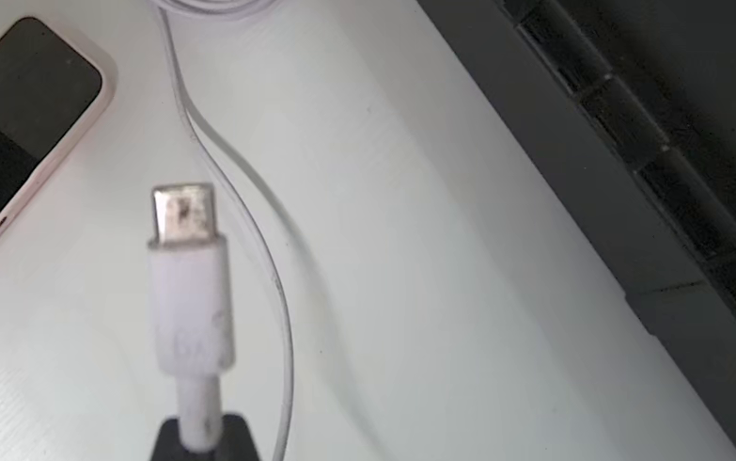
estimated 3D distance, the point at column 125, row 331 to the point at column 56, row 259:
5 cm
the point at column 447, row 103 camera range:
35 cm
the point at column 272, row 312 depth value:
32 cm
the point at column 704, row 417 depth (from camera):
34 cm
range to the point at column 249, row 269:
32 cm
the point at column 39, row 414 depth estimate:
30 cm
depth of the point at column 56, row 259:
31 cm
